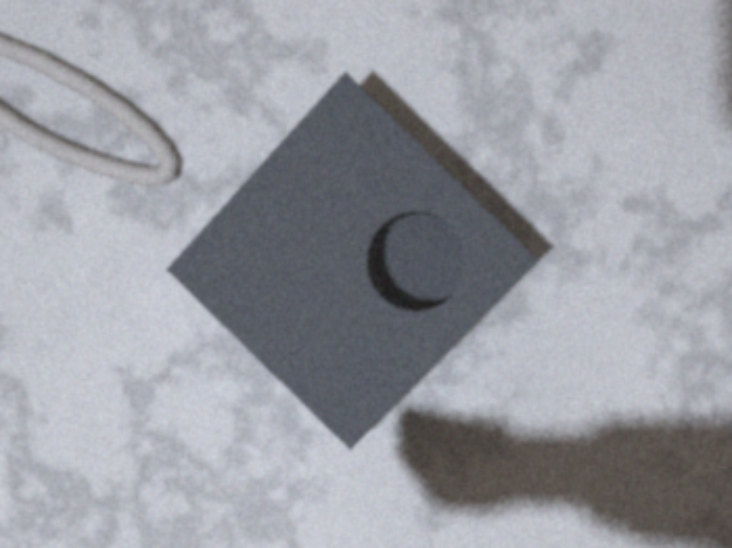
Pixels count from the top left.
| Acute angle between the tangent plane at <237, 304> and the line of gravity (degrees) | 90 |
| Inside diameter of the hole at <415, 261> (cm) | 3.0 |
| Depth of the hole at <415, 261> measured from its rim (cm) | 1.7 |
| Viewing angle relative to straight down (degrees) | 9 |
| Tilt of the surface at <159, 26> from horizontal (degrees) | 0 |
